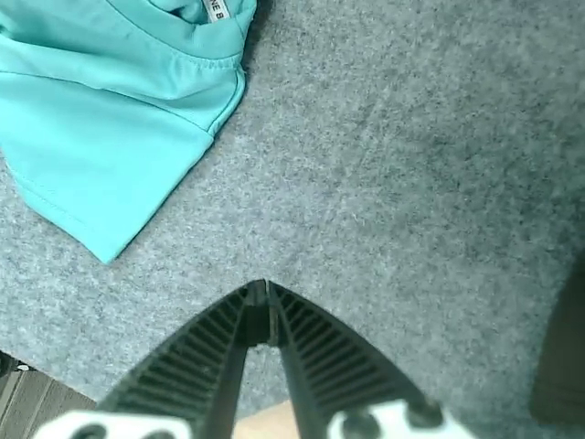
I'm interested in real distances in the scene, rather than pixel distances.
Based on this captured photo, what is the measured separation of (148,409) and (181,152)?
0.180 meters

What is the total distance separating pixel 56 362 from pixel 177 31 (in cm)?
22.1

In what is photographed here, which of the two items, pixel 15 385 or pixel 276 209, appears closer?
pixel 276 209

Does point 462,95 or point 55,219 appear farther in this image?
point 55,219

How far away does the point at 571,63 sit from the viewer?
215 mm

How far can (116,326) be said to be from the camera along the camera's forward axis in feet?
0.864

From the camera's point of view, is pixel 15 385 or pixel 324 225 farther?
pixel 15 385

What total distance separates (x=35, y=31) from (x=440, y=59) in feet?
0.721

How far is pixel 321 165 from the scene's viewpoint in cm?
23.6

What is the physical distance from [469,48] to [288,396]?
223 millimetres

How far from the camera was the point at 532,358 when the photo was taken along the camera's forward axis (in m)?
0.237

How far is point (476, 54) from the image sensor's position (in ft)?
0.718

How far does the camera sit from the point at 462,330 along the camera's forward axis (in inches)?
9.38

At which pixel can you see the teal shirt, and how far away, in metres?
(92, 118), 0.237 metres

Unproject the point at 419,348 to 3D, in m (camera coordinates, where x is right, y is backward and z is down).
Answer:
(0.074, -0.240, 0.074)

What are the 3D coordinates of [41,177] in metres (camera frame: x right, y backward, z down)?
(-0.148, -0.246, -0.025)

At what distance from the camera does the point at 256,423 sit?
0.258m

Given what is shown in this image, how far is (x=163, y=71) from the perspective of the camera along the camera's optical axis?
0.222 meters
